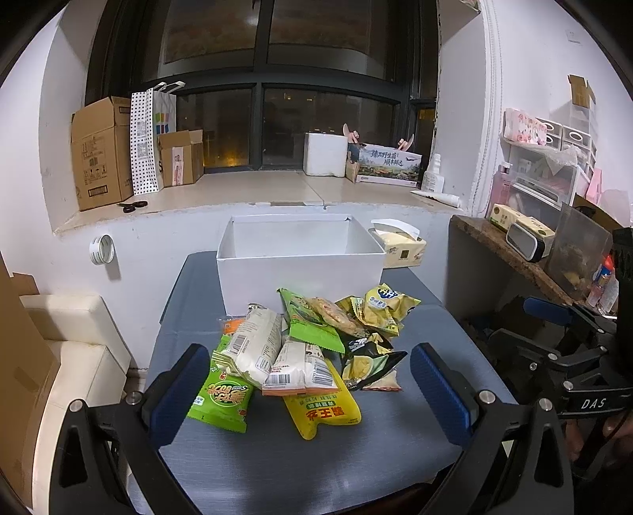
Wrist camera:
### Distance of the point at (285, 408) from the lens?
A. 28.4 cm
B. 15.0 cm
A.

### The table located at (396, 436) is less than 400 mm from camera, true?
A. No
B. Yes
B.

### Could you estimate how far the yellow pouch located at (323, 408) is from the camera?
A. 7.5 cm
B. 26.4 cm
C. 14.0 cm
B.

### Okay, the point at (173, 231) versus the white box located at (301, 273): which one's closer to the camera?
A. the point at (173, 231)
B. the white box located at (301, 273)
B.

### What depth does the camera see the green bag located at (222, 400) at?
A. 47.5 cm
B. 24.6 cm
B.

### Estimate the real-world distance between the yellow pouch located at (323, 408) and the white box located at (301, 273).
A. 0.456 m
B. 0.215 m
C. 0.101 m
B.

